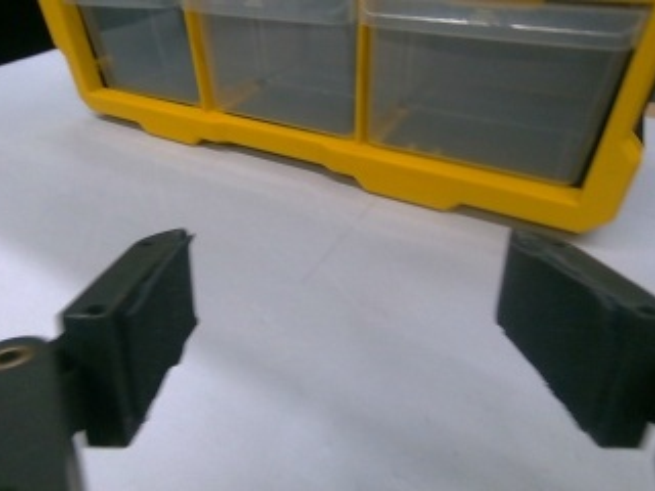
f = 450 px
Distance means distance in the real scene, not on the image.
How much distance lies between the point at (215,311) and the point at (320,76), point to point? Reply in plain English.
They're about 5.7 in apart.
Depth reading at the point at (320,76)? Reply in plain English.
It's roughly 10.0 in from the lens.
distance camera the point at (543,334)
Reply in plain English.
Its depth is about 3.5 in.
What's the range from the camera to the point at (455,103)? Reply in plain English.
Roughly 8.9 in.
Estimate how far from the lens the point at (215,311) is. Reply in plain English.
7.8 in.
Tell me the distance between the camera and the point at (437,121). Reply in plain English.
Roughly 9.3 in from the viewpoint.
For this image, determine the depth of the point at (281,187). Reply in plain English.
Somewhere near 11.0 in.
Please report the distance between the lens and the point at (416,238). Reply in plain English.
Estimated at 9.3 in.
